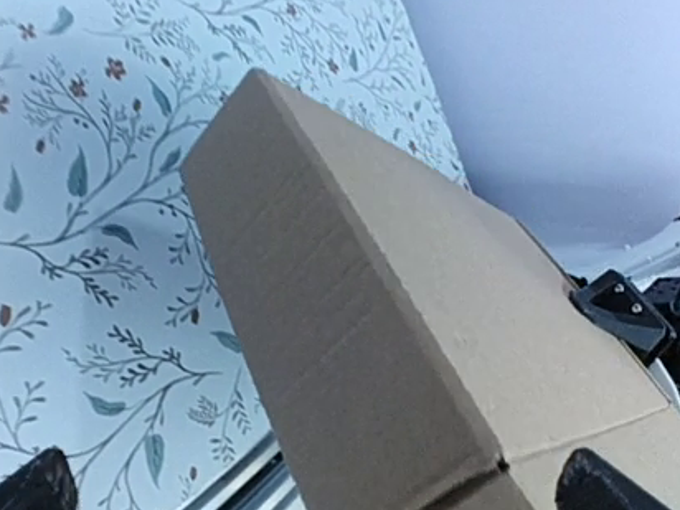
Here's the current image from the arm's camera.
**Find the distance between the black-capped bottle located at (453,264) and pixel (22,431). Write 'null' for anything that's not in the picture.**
null

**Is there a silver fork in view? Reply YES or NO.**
NO.

**Where in the image do you see the paper box, and how far from the camera (in cm)? Write 'null' for anything that's not in the picture.**
(420,309), 15.1 centimeters

